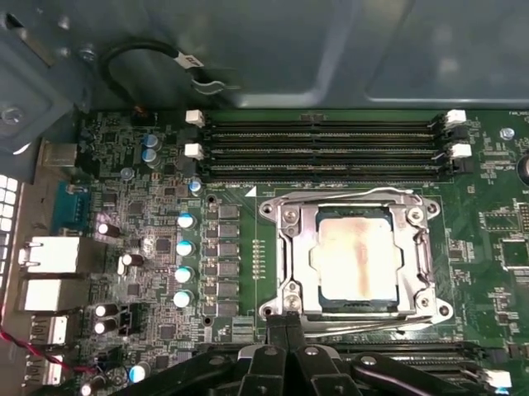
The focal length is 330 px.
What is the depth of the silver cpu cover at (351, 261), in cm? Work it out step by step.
Actual size ≈ 8.3 cm
Opposite edges: (277, 265), (430, 258)
Size in pixels = √((430 - 277)² + (265 - 258)²) = 153 px
Depth = focal length × actual size / size in pixels = 330 × 8.3 / 153 = 17.9 cm
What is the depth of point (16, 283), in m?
0.147
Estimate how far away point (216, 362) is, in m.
0.102
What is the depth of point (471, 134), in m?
0.198
